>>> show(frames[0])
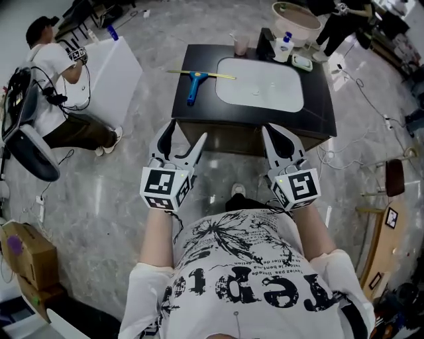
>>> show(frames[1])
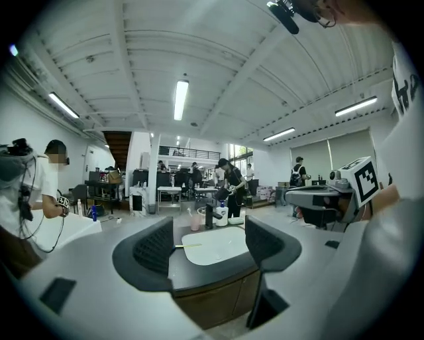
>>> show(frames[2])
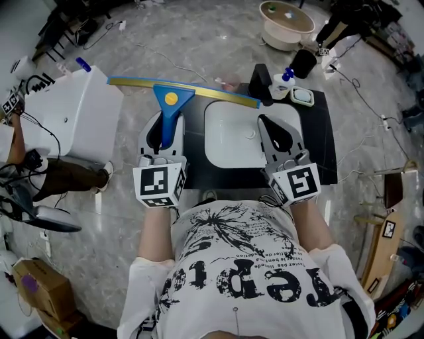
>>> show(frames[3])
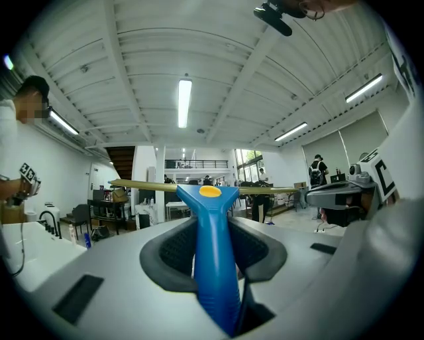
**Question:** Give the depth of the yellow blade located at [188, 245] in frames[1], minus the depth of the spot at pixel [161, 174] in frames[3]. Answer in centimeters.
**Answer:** -254 cm

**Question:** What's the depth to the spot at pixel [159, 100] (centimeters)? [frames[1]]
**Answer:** About 211 cm

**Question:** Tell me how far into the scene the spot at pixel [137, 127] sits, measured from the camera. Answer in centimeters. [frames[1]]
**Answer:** About 299 cm

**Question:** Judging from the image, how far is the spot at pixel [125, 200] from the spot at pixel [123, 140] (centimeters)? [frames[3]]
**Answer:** About 209 cm

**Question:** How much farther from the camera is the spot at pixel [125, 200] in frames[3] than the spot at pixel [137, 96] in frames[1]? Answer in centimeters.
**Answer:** 89 cm

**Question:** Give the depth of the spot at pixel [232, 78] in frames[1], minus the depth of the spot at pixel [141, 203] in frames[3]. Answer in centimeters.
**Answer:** -81 cm

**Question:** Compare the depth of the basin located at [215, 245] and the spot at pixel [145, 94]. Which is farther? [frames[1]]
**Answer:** The spot at pixel [145, 94]

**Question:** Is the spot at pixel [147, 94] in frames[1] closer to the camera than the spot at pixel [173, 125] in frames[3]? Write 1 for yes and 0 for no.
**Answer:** 1

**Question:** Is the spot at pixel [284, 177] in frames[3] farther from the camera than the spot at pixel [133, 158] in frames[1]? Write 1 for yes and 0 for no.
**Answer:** 1

